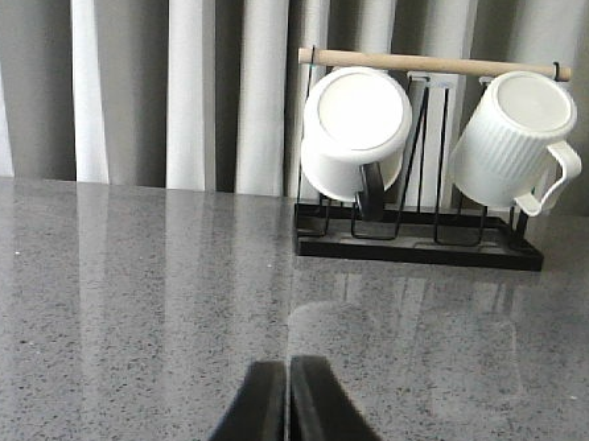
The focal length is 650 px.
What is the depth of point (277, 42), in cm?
71.7
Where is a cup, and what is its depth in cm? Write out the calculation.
Location: (523, 120)
Edge pixels: (492, 206), (557, 84)
Size in the image = √((557 − 492)² + (206 − 84)²) = 138 px
Real size ≈ 11.6 cm
Distance = focal length × real size ÷ size in the image = 650 × 11.6 ÷ 138 = 54.6 cm
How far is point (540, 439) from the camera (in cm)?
34.3
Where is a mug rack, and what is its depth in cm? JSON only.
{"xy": [435, 235], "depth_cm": 62.4}
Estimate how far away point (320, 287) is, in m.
0.515
